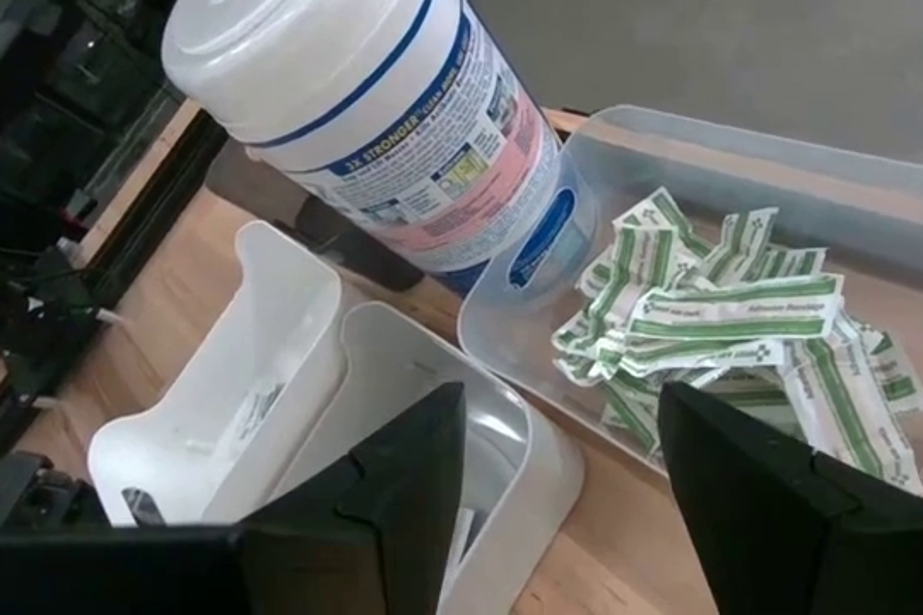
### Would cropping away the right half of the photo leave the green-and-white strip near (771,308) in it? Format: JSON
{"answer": "no"}

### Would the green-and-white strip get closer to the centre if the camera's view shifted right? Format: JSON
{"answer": "yes"}

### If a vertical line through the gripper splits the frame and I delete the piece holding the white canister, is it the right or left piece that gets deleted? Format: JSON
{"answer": "left"}

